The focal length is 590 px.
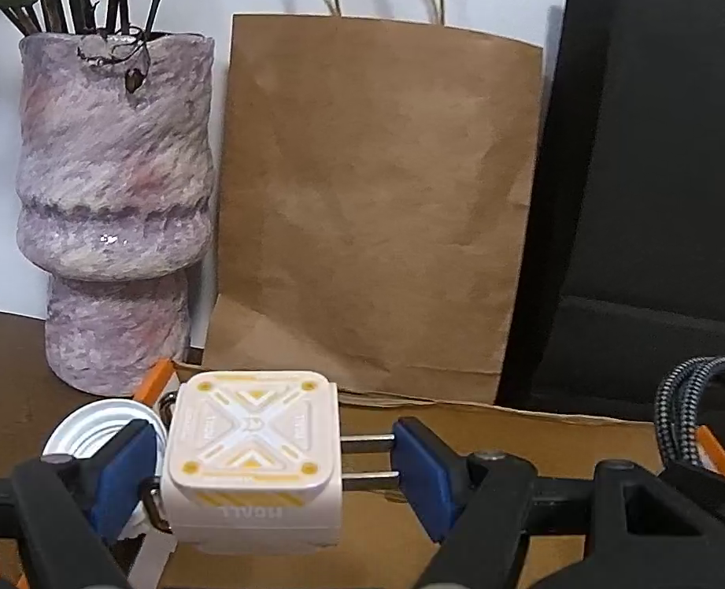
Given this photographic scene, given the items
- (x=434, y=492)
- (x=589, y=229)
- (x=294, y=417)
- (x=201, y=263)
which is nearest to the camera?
(x=434, y=492)

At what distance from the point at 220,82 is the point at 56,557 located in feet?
1.235

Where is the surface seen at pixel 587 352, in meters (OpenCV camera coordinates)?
(0.139, 0.035, 0.342)

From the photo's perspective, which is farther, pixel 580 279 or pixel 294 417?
pixel 580 279

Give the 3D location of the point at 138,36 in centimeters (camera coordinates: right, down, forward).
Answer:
(-11.7, -14.0, 27.8)

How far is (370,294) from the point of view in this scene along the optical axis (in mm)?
374

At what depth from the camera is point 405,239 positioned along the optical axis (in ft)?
1.192

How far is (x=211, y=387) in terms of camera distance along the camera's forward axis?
5.67 inches

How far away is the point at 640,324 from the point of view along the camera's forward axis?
0.334 meters

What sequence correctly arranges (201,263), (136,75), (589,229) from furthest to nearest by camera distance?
(201,263) > (589,229) > (136,75)

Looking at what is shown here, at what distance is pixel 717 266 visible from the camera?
1.050 feet

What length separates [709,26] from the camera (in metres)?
0.273

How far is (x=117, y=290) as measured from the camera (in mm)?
347

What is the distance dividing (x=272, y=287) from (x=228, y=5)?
0.672 feet

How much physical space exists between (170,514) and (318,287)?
0.266 metres

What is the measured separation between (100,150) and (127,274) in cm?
7.6

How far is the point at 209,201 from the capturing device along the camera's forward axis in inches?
15.48

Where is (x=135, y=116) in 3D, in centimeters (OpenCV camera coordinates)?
(-12.3, -9.9, 29.5)

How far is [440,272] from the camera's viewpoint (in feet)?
1.205

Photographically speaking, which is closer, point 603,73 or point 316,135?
point 603,73

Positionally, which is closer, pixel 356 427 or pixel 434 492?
pixel 434 492

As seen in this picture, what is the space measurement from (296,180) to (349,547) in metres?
0.223

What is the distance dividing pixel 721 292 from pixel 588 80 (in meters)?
0.156
